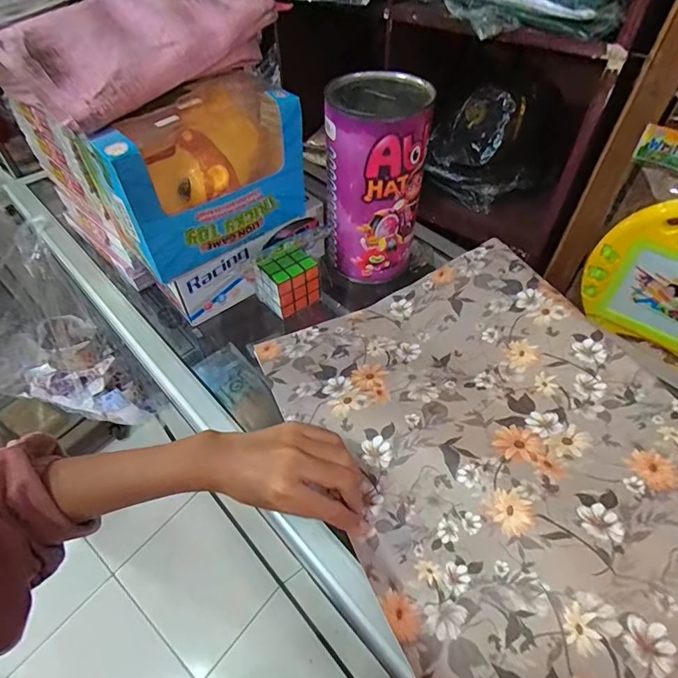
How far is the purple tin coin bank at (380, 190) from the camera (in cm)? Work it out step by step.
Opposite edges: (380, 70), (380, 283)
Physical size ≈ 23.3 cm
Size in pixels = 283 − 70 = 213 px
Focal length ≈ 430 px
Depth = focal length × physical size / size in pixels = 430 × 23.3 / 213 = 47.0 cm
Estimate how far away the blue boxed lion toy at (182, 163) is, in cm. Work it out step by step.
Opposite edges: (107, 202), (300, 106)
Physical size ≈ 20.1 cm
Size in pixels = √((300 − 107)² + (202 − 106)²) = 216 px
Depth = focal length × physical size / size in pixels = 430 × 20.1 / 216 = 40.0 cm
